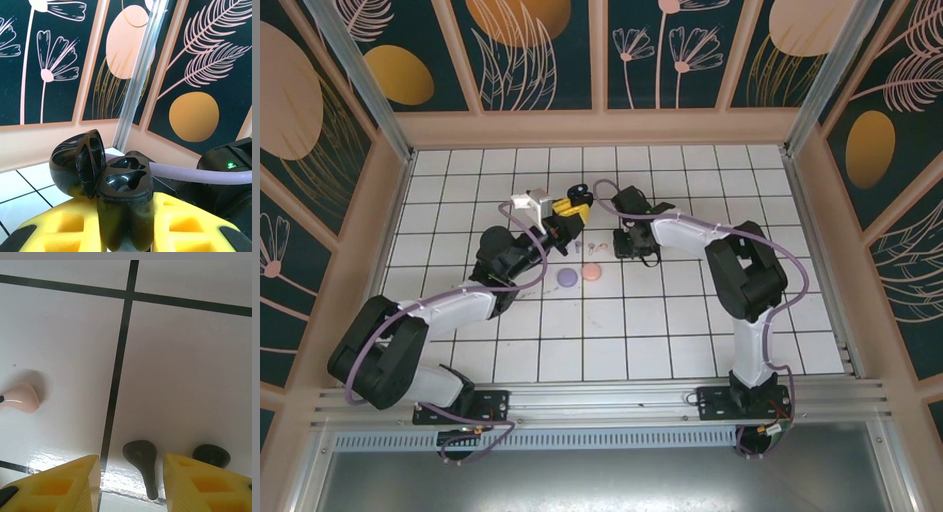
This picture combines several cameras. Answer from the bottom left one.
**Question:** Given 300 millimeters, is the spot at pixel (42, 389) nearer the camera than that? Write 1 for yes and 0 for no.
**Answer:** 1

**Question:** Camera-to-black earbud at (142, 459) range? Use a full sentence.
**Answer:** The black earbud at (142, 459) appears at a camera distance of 98 millimeters.

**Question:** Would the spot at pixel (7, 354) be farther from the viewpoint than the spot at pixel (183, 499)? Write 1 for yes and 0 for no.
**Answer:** 1

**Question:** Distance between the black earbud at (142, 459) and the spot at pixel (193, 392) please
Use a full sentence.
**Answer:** The real-world distance between the black earbud at (142, 459) and the spot at pixel (193, 392) is approximately 40 millimeters.

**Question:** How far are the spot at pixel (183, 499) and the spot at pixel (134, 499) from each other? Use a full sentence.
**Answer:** The segment joining the spot at pixel (183, 499) and the spot at pixel (134, 499) has a length of 57 millimeters.

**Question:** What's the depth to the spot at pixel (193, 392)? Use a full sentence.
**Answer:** In camera coordinates, the spot at pixel (193, 392) has a depth of 99 millimeters.

